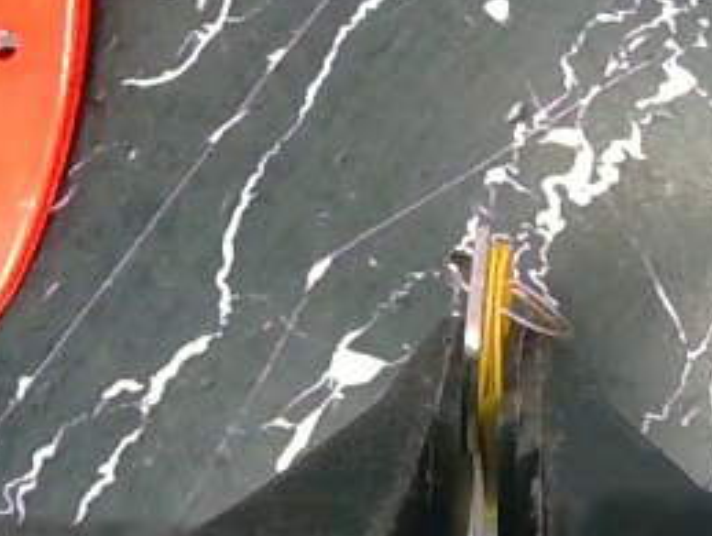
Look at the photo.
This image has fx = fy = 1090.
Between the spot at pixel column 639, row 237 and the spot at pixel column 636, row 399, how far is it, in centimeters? 3.0
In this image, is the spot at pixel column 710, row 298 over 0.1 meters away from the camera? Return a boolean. true
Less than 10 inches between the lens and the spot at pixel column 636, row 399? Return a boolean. true
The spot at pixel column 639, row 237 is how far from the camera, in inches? 7.8
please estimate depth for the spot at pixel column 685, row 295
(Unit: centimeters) 19.5
